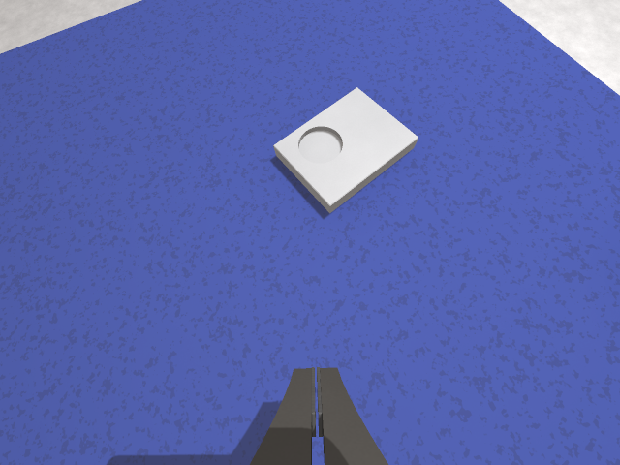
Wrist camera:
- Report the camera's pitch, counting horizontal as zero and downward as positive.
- 70°
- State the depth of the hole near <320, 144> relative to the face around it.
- 0.4 cm
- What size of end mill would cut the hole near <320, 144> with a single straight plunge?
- 3.0 cm
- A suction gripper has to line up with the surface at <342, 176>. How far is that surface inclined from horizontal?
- 0°
